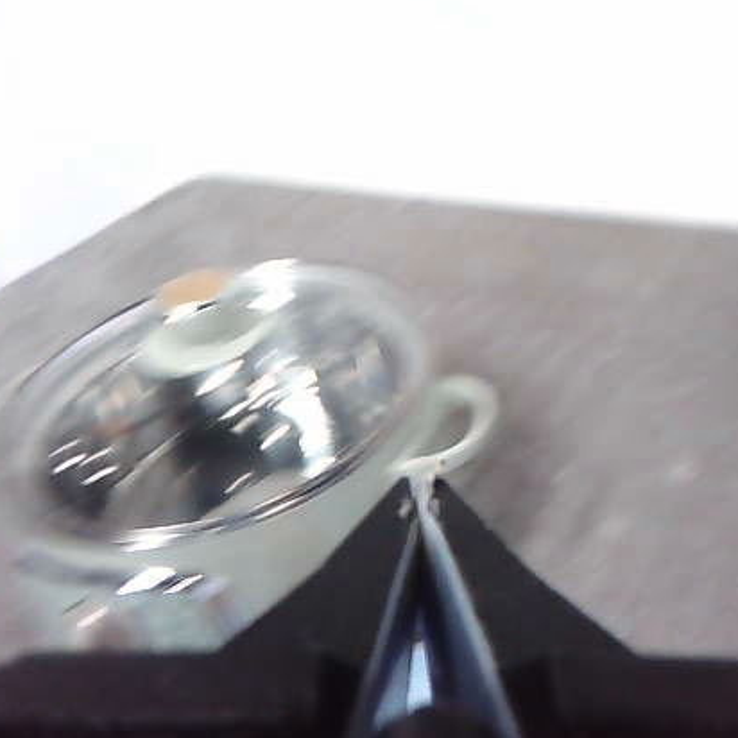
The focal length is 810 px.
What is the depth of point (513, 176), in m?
0.876
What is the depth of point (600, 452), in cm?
54.6
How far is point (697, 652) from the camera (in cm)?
41.7
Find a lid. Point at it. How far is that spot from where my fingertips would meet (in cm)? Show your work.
Where the fingertips would meet: at (420, 497), depth ≈ 13.4 cm
Lid: at (214, 405), depth ≈ 54.6 cm
Ahead = object depth - fingertip depth = 54.6 - 13.4 = 41.2 cm
Right of the fingertips ≈ -14.0 cm
Down from the fingertips ≈ 1.8 cm
Total distance = sqrt(ahead^2 + right^2 + down^2) = sqrt(41.2^2 + (-14.0)^2 + 1.8^2) = 43.6 cm
